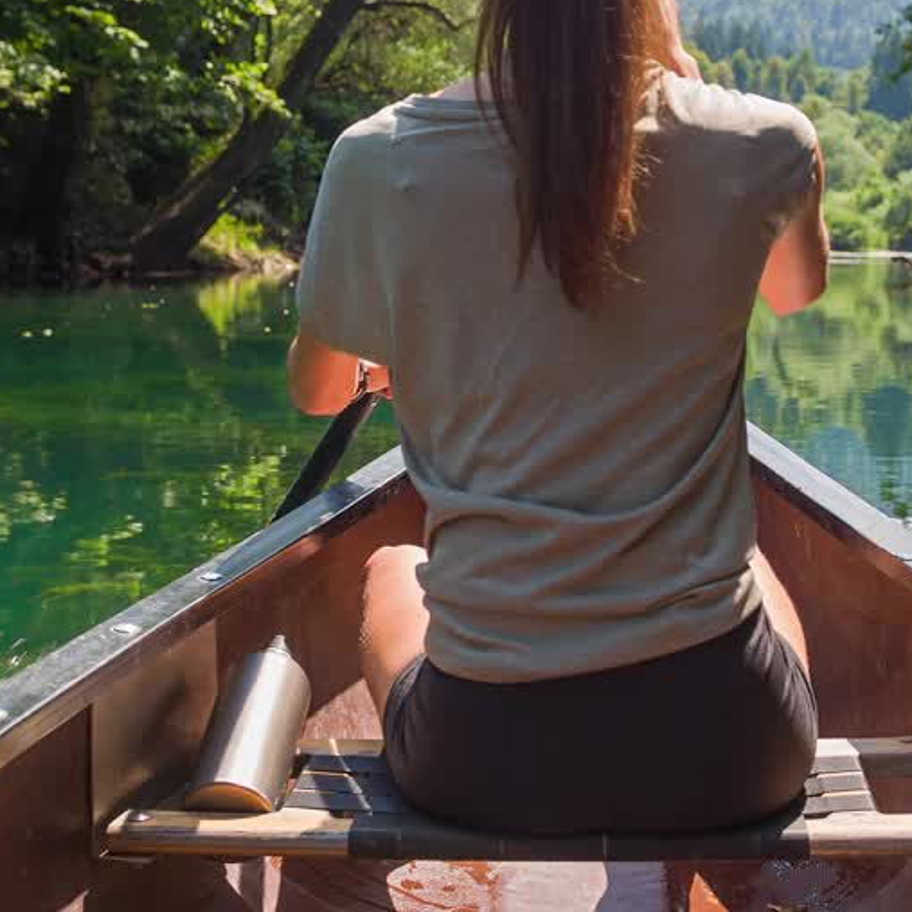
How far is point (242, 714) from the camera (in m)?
1.77
